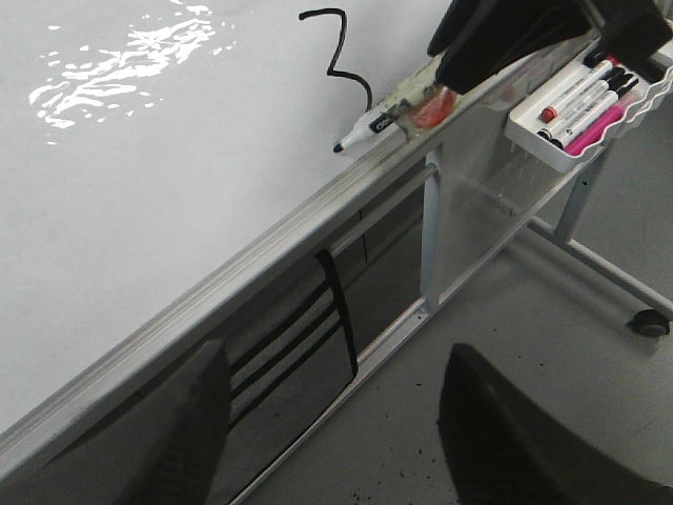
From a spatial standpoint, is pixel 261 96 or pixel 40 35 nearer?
pixel 40 35

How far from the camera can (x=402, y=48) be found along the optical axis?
337mm

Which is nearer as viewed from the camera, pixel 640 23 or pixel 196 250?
pixel 640 23

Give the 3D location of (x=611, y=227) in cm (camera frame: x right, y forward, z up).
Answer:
(64.4, 122.8, 0.9)

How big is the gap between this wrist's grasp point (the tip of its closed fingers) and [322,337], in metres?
0.384

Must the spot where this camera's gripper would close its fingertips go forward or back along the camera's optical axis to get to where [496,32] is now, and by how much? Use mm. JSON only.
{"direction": "forward", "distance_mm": 128}

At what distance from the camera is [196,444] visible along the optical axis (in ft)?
0.293

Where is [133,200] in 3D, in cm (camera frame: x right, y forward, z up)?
(-10.6, 27.1, 1.6)

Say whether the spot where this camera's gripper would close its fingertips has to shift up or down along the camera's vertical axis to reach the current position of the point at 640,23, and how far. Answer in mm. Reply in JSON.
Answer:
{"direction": "up", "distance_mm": 109}

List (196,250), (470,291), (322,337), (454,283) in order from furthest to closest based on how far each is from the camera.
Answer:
(470,291)
(454,283)
(322,337)
(196,250)

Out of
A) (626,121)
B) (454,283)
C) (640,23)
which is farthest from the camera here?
(454,283)

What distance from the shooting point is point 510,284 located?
1.176 metres

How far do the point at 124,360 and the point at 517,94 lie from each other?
43.1cm

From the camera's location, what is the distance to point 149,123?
0.269m

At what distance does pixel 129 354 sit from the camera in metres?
0.284

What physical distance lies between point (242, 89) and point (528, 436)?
25.2 centimetres

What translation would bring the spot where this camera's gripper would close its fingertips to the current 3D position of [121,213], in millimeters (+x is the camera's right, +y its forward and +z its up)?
(-111, 153, 43)

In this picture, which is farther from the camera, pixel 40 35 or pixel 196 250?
pixel 196 250

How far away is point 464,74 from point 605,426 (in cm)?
95.6

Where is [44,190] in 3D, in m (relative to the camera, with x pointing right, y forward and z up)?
(-0.139, 0.249, 0.019)

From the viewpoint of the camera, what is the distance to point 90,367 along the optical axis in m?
0.276

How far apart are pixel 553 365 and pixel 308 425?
64.8 cm

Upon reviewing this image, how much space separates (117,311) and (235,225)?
0.254 ft

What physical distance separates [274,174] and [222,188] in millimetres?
33

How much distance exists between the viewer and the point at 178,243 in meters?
0.287

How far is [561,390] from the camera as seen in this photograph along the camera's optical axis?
1.033 meters

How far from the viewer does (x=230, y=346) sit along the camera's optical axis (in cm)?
40.1
